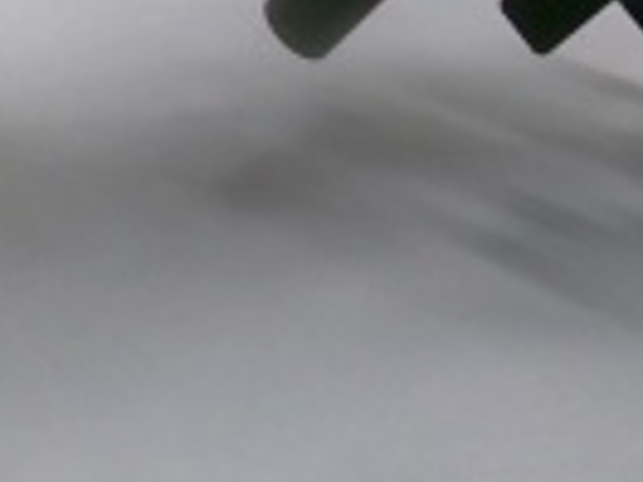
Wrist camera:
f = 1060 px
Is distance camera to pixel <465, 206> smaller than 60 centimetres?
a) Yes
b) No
a
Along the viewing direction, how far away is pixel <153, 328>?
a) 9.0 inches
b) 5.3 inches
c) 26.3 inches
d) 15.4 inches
a
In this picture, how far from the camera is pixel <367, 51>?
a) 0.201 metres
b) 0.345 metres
b
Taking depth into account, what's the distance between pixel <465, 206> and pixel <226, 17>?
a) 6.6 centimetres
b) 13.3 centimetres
b
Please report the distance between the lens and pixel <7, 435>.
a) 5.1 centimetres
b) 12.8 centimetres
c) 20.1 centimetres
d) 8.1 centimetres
c
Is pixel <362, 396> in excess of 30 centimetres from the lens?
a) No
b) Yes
a
